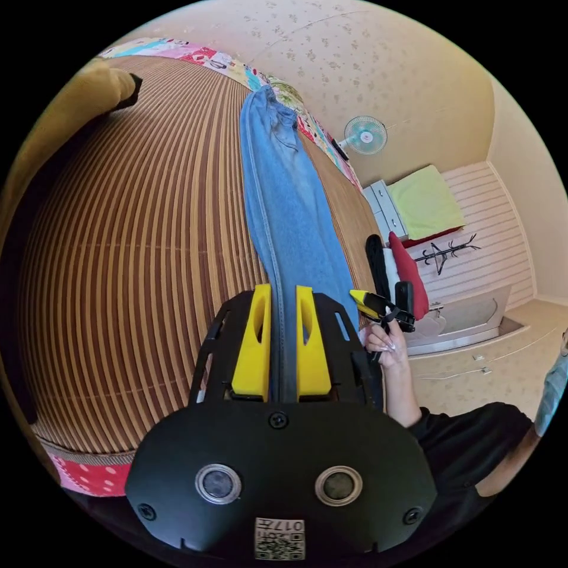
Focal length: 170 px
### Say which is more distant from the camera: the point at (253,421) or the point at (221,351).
the point at (221,351)

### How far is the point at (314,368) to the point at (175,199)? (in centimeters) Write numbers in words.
nineteen centimetres

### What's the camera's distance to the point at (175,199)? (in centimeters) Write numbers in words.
fourteen centimetres

